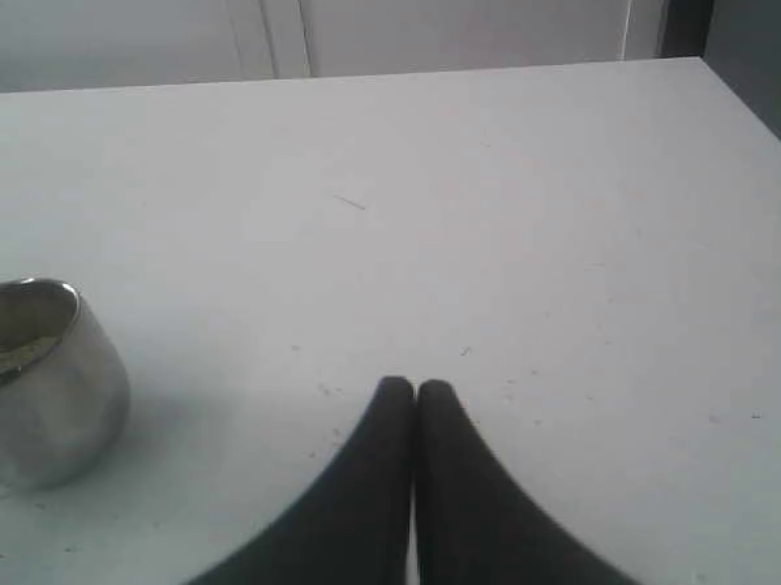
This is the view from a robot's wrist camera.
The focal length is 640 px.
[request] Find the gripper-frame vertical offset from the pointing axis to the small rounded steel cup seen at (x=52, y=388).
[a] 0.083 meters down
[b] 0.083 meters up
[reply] [a] 0.083 meters down
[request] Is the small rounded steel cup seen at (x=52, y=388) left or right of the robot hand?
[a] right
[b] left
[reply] [b] left
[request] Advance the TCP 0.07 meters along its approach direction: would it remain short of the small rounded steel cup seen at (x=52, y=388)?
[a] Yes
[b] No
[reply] [a] Yes
